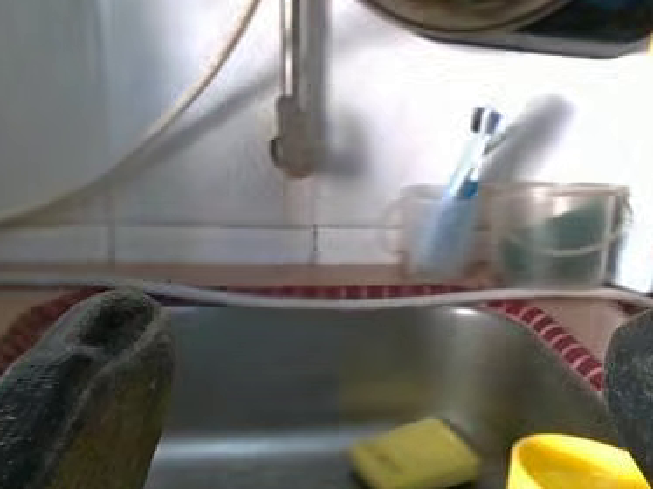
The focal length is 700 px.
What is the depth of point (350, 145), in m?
0.658
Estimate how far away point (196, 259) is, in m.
0.666
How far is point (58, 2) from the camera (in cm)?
58.3
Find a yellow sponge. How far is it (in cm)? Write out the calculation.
Position in the image: (418, 458)
Edges: (360, 476), (466, 444)
Apparent span = √((466 − 360)² + (476 − 444)²) = 111 px
True span ≈ 10.0 cm
Distance = focal length × true span ÷ apparent span = 700 × 10.0 ÷ 111 = 63.1 cm
